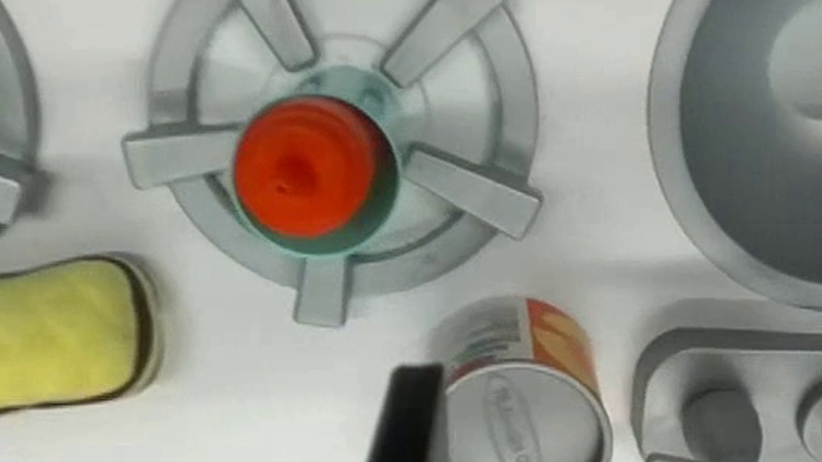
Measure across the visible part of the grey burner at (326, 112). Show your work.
Physical size: about 14.8 cm
Endpoints: (159, 40), (538, 205)
Size in pixels = sqrt((538 - 159)^2 + (205 - 40)^2) = 413 px
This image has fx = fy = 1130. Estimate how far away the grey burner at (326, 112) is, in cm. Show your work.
Distance from the camera = focal length * physical size / size in pixels = 1130 * 14.8 / 413 = 40.5 cm
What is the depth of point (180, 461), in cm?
46.6
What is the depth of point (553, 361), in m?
0.390
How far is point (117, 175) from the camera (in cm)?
42.2
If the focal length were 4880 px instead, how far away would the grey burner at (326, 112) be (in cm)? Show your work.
Distance from the camera = focal length * physical size / size in pixels = 4880 * 14.8 / 413 = 174.9 cm
